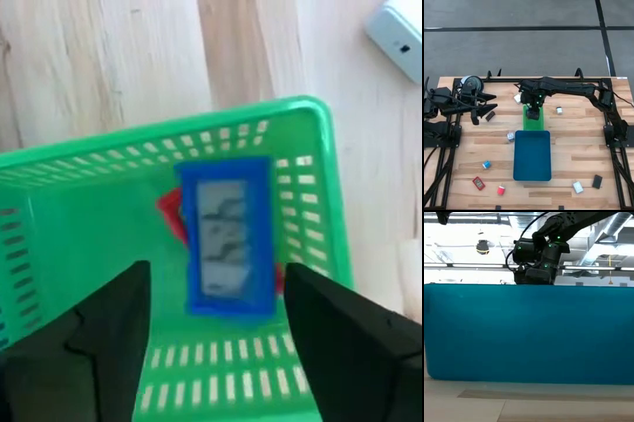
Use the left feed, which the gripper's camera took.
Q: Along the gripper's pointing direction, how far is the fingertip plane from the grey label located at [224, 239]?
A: 4.8 cm
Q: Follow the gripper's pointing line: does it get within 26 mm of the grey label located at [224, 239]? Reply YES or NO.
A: YES
